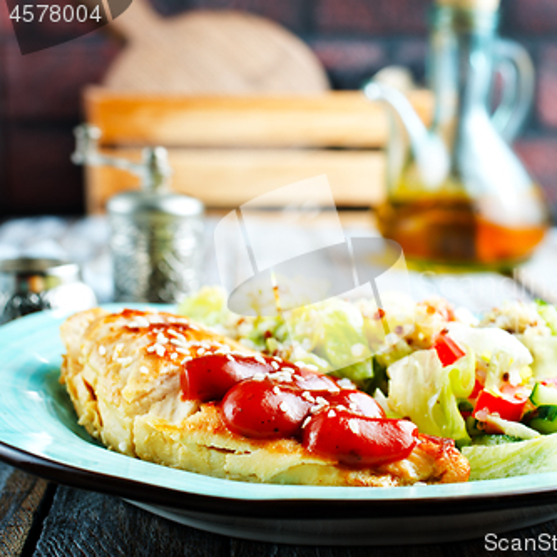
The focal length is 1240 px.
Tell me the distance from the viewpoint to the wooden crate near 245,144. (Unit: millimetres) 1042 millimeters
Please verify whether the lens is less than 300 millimeters from point 511,465. No
What's the distance to point 9,268 from the camera position (millimetres)? 545 millimeters
